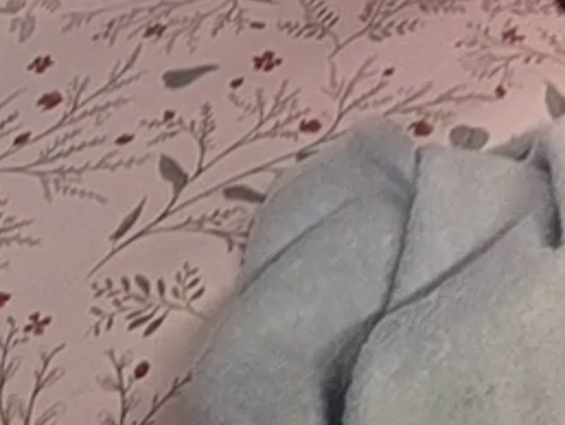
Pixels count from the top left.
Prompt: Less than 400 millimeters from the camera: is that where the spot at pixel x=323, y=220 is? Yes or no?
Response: yes

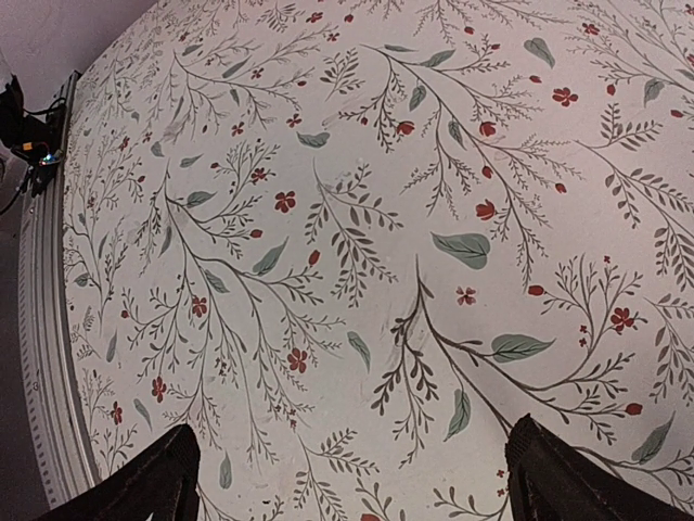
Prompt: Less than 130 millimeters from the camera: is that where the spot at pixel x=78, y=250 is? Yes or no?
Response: no

